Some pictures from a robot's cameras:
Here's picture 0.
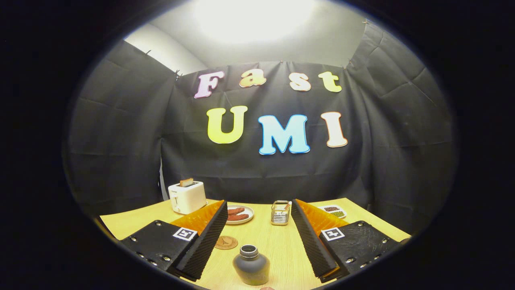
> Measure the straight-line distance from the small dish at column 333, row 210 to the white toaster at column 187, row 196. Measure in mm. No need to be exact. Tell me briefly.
It comes to 706 mm.
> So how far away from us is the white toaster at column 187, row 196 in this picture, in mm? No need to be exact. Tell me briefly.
Somewhere near 537 mm.
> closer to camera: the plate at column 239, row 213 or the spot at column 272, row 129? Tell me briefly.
The plate at column 239, row 213 is closer.
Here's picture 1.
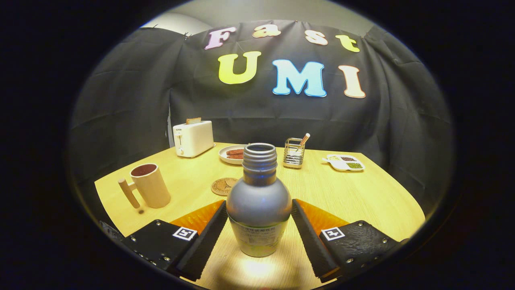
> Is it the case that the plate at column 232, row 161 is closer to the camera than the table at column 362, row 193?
Nope.
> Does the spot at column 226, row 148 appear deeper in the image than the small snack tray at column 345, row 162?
Yep.
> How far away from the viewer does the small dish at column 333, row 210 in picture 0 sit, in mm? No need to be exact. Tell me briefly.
Around 484 mm.
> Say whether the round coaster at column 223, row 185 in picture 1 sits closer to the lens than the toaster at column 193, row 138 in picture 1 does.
Yep.
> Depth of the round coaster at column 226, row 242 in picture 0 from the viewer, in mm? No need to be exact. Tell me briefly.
Its depth is about 329 mm.
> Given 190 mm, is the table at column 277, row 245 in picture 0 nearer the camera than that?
Nope.
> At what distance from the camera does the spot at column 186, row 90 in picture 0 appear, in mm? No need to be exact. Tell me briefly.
Maybe 1097 mm.
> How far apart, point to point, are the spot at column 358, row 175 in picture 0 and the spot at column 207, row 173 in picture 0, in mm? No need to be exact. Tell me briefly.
Approximately 1055 mm.
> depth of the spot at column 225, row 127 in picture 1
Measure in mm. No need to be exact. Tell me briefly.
866 mm or so.
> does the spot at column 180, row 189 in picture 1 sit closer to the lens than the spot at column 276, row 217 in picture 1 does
Nope.
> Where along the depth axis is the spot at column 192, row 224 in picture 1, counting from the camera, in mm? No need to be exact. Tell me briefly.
Depth: 82 mm.
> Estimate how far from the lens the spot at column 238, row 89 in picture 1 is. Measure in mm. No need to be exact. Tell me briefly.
764 mm or so.
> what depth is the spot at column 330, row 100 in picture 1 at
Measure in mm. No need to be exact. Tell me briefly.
About 625 mm.
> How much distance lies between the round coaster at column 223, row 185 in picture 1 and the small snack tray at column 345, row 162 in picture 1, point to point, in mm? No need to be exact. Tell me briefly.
I'd say 449 mm.
